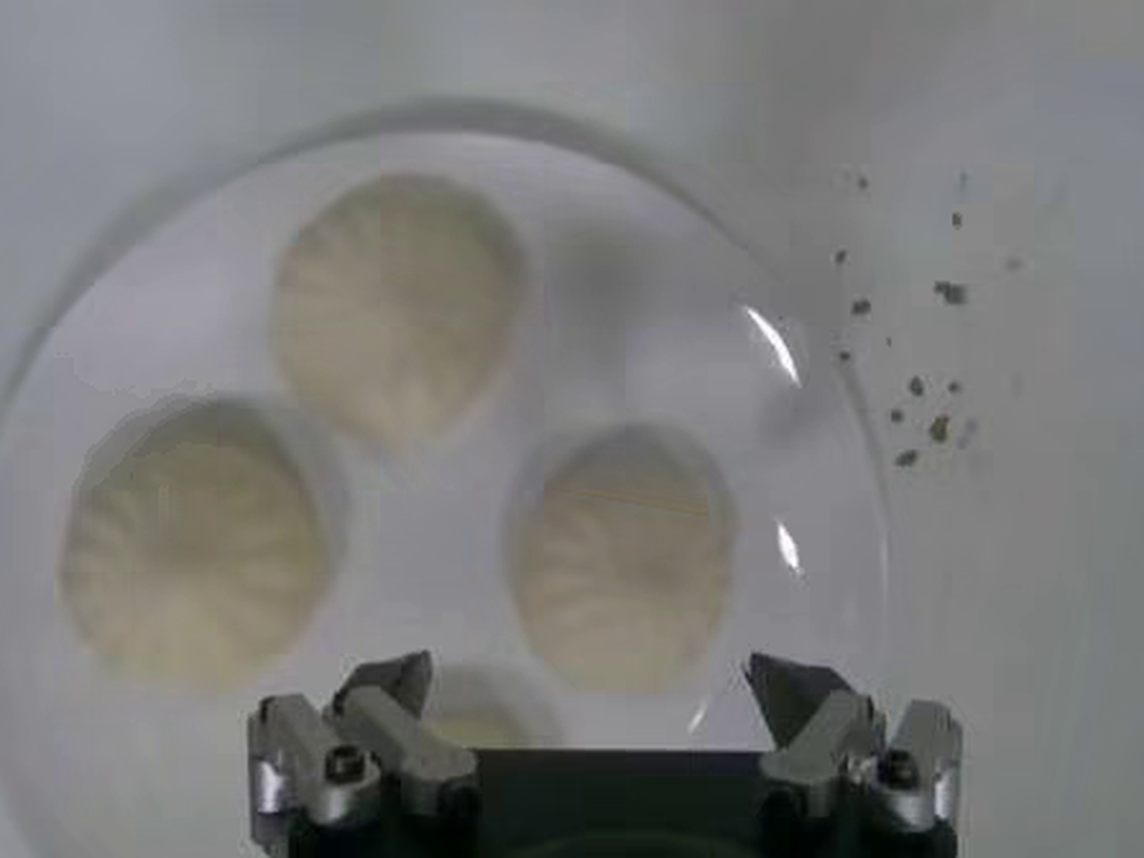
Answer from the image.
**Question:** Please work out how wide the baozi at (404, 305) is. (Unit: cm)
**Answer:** Approximately 8.2 centimetres.

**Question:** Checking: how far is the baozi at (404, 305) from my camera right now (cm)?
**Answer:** Approximately 29.9 centimetres.

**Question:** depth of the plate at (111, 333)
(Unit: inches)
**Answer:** Approximately 10.7 inches.

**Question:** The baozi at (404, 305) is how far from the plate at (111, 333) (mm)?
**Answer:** Approximately 95 millimetres.

